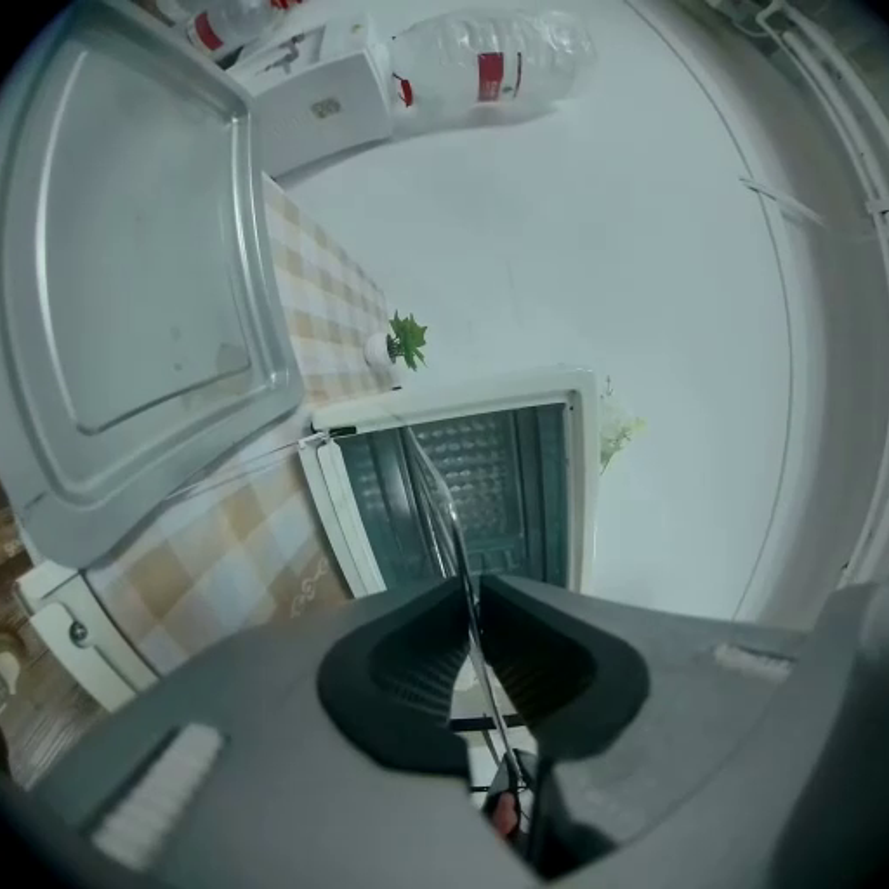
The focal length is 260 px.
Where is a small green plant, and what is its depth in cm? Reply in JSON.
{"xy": [407, 334], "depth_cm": 40.0}
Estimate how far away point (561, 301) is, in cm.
55.1
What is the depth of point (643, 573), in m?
0.730
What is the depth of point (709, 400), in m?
0.595
